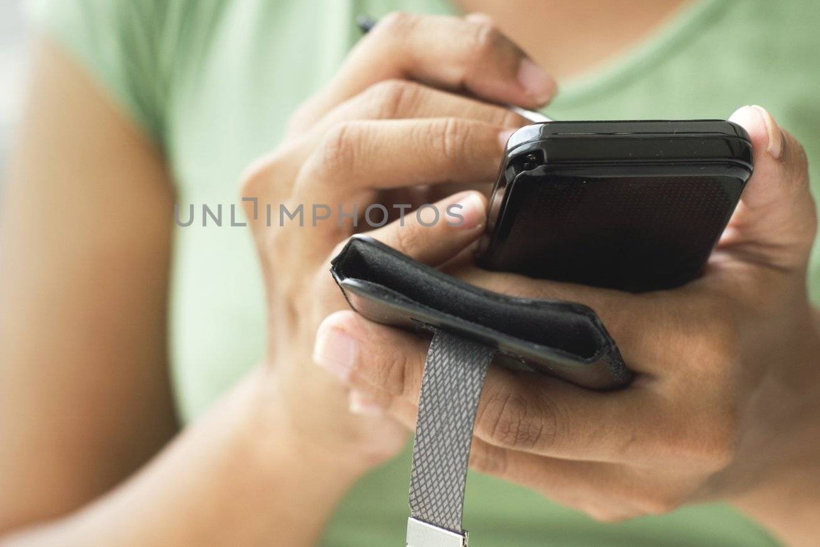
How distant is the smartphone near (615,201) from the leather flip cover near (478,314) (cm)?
5.0 cm

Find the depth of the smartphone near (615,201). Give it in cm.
33.1 cm

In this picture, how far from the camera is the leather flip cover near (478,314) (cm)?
30.7 cm

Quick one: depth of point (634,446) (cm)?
35.2 cm

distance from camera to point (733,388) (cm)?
35.5 cm

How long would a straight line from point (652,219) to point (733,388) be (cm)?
5.3 cm

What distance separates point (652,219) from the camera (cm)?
33.8 cm

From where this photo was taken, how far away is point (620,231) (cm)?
34.2 cm

